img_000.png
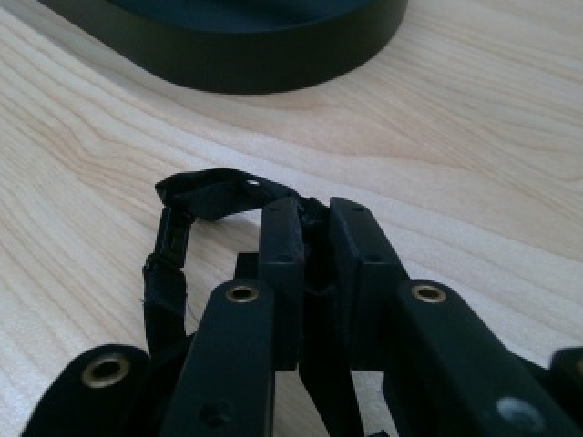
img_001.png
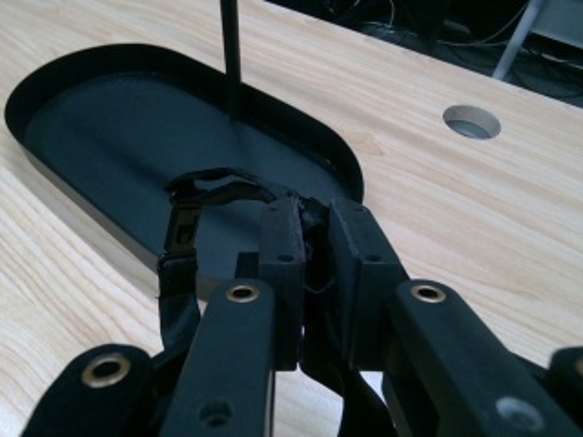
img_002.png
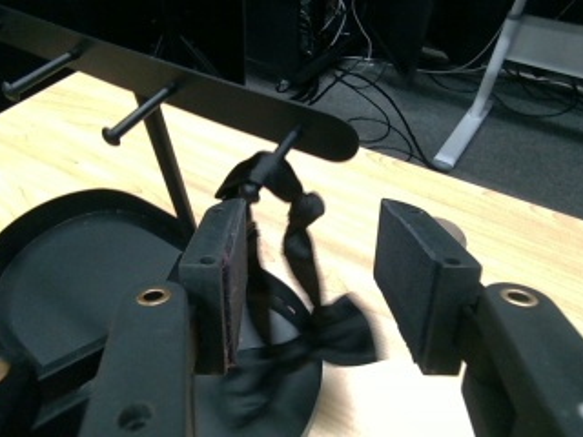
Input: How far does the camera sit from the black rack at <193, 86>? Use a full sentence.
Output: The camera is separated from the black rack at <193, 86> by 17.5 cm.
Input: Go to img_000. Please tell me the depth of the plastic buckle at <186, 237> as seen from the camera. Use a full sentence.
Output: The estimated depth of the plastic buckle at <186, 237> from the camera is 11.5 cm.
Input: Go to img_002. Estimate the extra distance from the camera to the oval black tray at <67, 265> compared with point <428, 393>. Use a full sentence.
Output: The difference in camera distance, the oval black tray at <67, 265> minus point <428, 393>, is 7.4 cm.
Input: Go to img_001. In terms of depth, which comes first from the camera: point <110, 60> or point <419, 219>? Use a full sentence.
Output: Checking point <110, 60> against point <419, 219>, the one with less depth is point <419, 219>.
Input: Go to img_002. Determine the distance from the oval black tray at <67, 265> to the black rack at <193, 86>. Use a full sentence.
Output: The direct distance between the oval black tray at <67, 265> and the black rack at <193, 86> works out to 24.2 cm.
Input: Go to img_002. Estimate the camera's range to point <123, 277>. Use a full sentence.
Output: Measured from the camera, point <123, 277> is 32.7 cm away.
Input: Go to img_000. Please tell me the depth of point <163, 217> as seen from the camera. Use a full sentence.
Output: The range from the camera to point <163, 217> is 11.0 cm.
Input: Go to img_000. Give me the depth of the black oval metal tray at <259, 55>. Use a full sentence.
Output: Seen from the camera, the black oval metal tray at <259, 55> lies at a depth of 14.5 cm.
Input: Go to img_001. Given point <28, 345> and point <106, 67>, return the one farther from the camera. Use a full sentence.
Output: Depth comparison of point <28, 345> and point <106, 67>: the farther is point <106, 67>.
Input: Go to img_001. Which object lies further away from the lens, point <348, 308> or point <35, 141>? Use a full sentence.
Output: Comparing how far point <348, 308> and point <35, 141> are from the camera, the farther is point <35, 141>.
